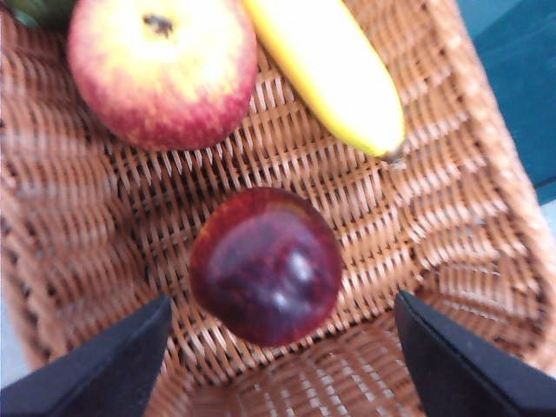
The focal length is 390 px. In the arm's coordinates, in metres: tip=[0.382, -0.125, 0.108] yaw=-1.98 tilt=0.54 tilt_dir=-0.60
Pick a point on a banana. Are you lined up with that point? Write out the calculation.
Banana: at (321, 49)
Spot straight below the gripper: (282, 301)
Offset right in the image: about 0.018 m
Offset up in the image: about 0.104 m
Image right, in the arm's axes = (cos(yaw), sin(yaw)) = (cos(-1.98), sin(-1.98)) = (-0.398, -0.917)
Image up, in the arm's axes = (-sin(yaw), cos(yaw)) = (0.917, -0.398)
Move = offset right * image right + offset up * image up = 0.018 * (-0.398, -0.917) + 0.104 * (0.917, -0.398) = (0.088, -0.058) m
Target = tip + move = (0.382, -0.125) + (0.088, -0.058) = (0.470, -0.183) m
Length of the move = sqrt(0.088^2 + (-0.058)^2) = 0.105 m
Lined up (within 0.02 m)? 0.105 >= 0.02, so no
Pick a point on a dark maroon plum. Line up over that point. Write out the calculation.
Dark maroon plum: at (267, 261)
Spot straight below the gripper: (282, 301)
Offset right in the image: about -0.006 m
Offset up in the image: about 0.014 m
Image right, in the arm's axes = (cos(yaw), sin(yaw)) = (cos(-1.98), sin(-1.98)) = (-0.398, -0.917)
Image up, in the arm's axes = (-sin(yaw), cos(yaw)) = (0.917, -0.398)
Move = offset right * image right + offset up * image up = -0.006 * (-0.398, -0.917) + 0.014 * (0.917, -0.398) = (0.015, 0.000) m
Target = tip + move = (0.382, -0.125) + (0.015, 0.000) = (0.397, -0.125) m
Length of the move = sqrt(0.015^2 + 0.000^2) = 0.015 m
Lined up to begin with (within 0.02 m)? 0.015 < 0.02, so yes
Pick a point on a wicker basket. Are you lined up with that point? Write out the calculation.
Wicker basket: at (102, 216)
Spot straight below the gripper: (282, 301)
Offset right in the image: about -0.076 m
Offset up in the image: about 0.035 m
Image right, in the arm's axes = (cos(yaw), sin(yaw)) = (cos(-1.98), sin(-1.98)) = (-0.398, -0.917)
Image up, in the arm's axes = (-sin(yaw), cos(yaw)) = (0.917, -0.398)
Move = offset right * image right + offset up * image up = -0.076 * (-0.398, -0.917) + 0.035 * (0.917, -0.398) = (0.062, 0.056) m
Target = tip + move = (0.382, -0.125) + (0.062, 0.056) = (0.444, -0.069) m
Length of the move = sqrt(0.062^2 + 0.056^2) = 0.084 m
Lined up (within 0.02 m)? 0.084 >= 0.02, so no
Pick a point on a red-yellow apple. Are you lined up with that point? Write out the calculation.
Red-yellow apple: at (165, 69)
Spot straight below the gripper: (282, 301)
Offset right in the image: about -0.041 m
Offset up in the image: about 0.077 m
Image right, in the arm's axes = (cos(yaw), sin(yaw)) = (cos(-1.98), sin(-1.98)) = (-0.398, -0.917)
Image up, in the arm's axes = (-sin(yaw), cos(yaw)) = (0.917, -0.398)
Move = offset right * image right + offset up * image up = -0.041 * (-0.398, -0.917) + 0.077 * (0.917, -0.398) = (0.087, 0.007) m
Target = tip + move = (0.382, -0.125) + (0.087, 0.007) = (0.469, -0.118) m
Length of the move = sqrt(0.087^2 + 0.007^2) = 0.087 m
Lined up (within 0.02 m)? 0.087 >= 0.02, so no
